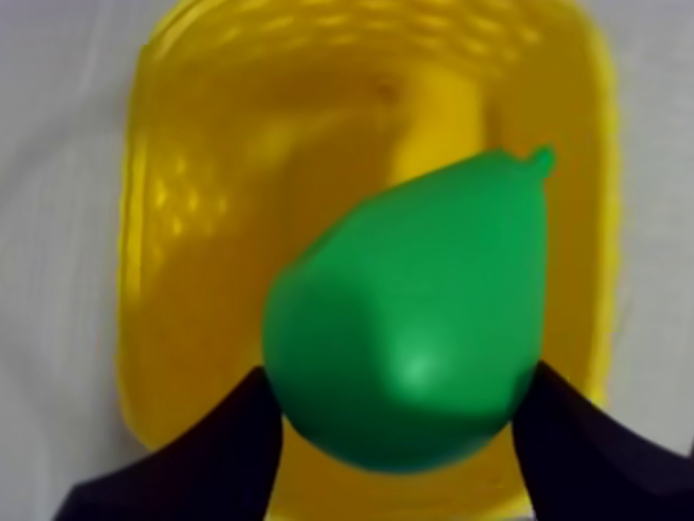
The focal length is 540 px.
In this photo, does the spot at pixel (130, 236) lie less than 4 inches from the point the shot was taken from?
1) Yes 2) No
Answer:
2
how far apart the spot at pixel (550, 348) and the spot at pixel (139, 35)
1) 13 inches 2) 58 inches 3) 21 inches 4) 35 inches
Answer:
1
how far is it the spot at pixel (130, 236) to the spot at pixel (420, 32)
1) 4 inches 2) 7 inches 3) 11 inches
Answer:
2
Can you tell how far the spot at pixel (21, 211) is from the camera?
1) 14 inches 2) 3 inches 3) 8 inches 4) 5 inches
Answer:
1
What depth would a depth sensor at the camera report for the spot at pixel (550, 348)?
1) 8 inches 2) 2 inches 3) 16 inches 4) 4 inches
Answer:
1
